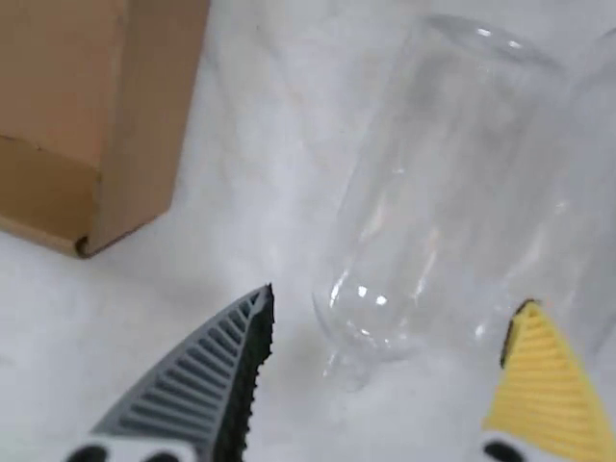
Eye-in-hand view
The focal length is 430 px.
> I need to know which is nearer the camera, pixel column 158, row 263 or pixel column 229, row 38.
pixel column 229, row 38
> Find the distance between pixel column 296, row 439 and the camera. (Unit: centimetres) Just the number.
19.3
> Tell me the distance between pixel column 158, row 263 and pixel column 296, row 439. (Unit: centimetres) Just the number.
9.8
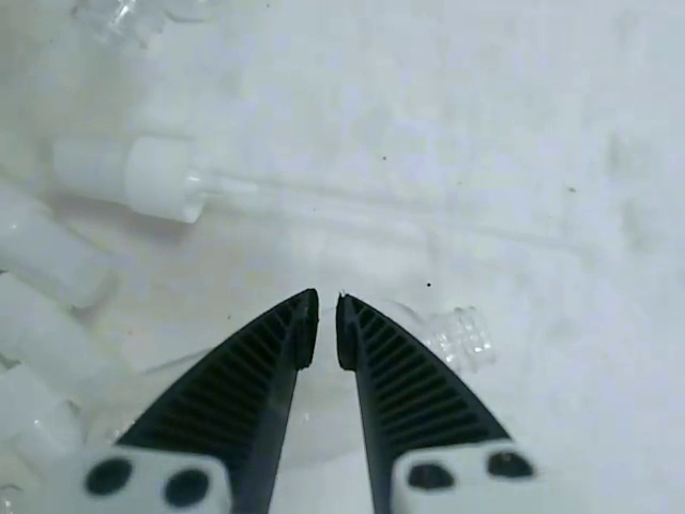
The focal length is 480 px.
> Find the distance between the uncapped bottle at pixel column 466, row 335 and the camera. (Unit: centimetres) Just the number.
16.7
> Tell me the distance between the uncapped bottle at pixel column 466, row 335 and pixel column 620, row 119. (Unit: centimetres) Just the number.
9.1
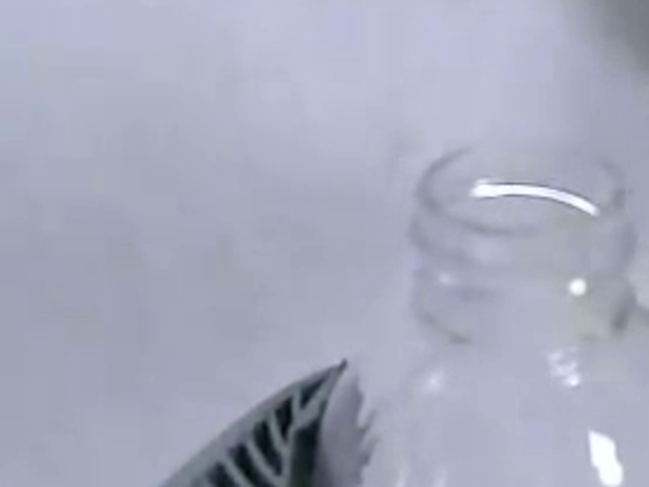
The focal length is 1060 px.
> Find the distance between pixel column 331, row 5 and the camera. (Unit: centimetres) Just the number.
21.1
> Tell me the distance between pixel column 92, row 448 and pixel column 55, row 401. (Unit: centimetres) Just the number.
1.1
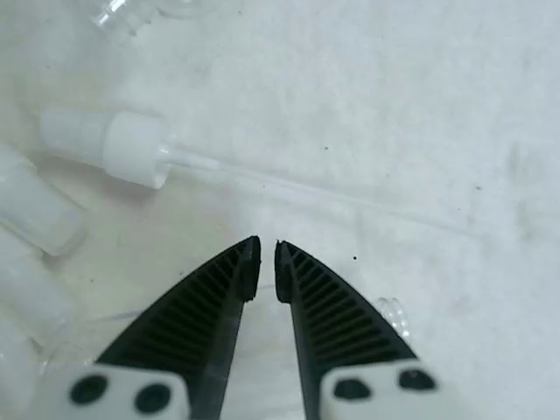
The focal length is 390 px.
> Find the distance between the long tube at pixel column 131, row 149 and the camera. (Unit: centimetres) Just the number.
14.8
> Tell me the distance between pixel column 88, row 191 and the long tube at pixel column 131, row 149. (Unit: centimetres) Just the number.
3.6
